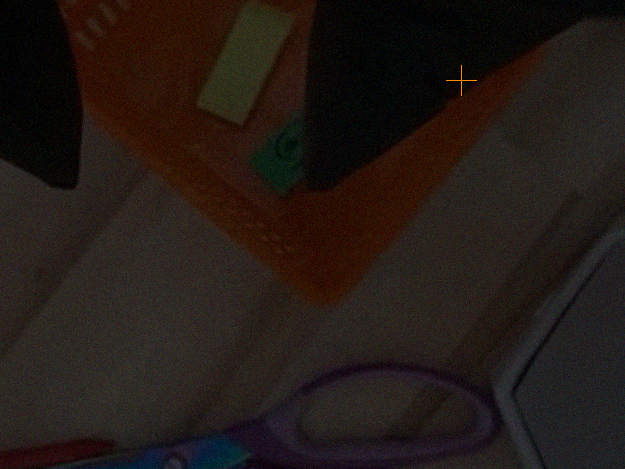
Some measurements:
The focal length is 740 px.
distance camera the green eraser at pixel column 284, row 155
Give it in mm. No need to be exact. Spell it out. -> two hundred eighty-three millimetres
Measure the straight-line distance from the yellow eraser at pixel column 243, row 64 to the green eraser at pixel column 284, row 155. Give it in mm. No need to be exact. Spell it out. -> thirty-nine millimetres
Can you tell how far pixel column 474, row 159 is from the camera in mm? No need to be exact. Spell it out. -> two hundred ninety-one millimetres
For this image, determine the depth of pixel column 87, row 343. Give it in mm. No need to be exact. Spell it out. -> two hundred eighty-five millimetres
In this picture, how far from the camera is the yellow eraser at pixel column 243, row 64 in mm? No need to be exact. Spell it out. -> two hundred eighty-seven millimetres
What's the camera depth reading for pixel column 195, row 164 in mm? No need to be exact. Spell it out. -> two hundred eighty-five millimetres
